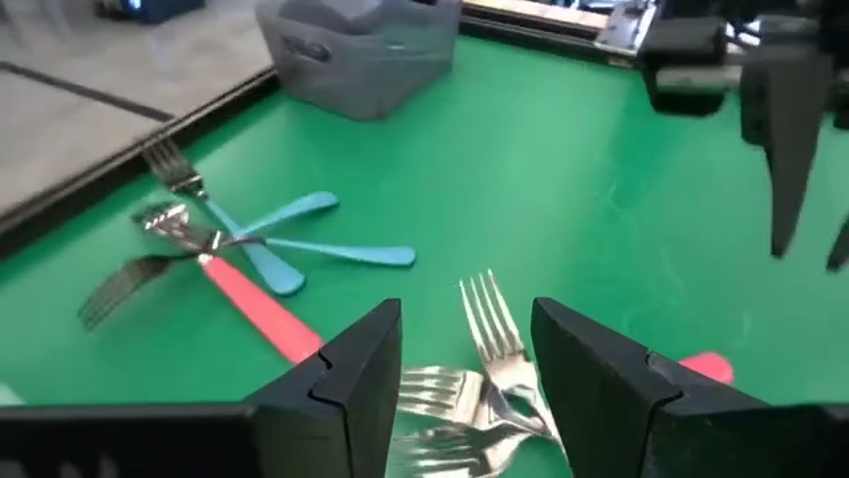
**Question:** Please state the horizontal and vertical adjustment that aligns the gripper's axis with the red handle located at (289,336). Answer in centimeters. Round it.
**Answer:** Shift 9 centimeters left and 7 centimeters down.

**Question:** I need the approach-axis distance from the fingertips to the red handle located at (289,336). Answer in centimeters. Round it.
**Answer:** Something like 11 centimeters.

